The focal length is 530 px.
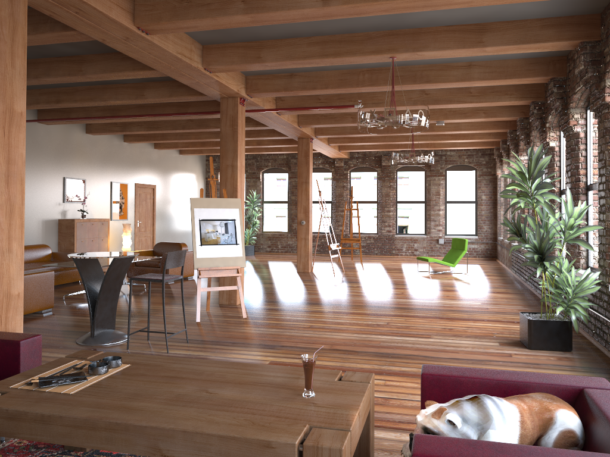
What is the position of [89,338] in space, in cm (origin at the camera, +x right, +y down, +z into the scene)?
(-224, 139, 548)

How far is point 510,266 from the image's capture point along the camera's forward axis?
12550 mm

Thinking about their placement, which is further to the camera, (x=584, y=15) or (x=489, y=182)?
(x=489, y=182)

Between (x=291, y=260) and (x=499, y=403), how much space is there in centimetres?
1287

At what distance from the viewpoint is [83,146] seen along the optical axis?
11781 mm

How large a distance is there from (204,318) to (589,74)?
5244 millimetres

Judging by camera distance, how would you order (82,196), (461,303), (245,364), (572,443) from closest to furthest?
(572,443) < (245,364) < (461,303) < (82,196)

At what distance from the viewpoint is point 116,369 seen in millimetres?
2758

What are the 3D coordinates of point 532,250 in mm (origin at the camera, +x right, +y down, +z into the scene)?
(2275, 468, 5282)

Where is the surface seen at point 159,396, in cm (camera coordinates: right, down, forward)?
(-65, 86, 237)

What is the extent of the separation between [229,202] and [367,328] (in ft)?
8.12

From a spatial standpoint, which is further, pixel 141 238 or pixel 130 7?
pixel 141 238

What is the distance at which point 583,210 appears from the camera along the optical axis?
508 cm

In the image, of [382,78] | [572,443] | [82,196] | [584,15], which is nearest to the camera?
[572,443]

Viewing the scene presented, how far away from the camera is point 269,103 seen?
887 centimetres

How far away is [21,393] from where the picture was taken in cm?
240

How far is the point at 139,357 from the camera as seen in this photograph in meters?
2.99

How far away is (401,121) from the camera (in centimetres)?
553

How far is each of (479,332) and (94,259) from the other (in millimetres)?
4437

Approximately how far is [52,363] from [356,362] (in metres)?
2.76

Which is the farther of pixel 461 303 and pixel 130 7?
pixel 461 303

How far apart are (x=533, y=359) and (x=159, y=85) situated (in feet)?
20.8

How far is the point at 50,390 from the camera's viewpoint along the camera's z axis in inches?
95.7
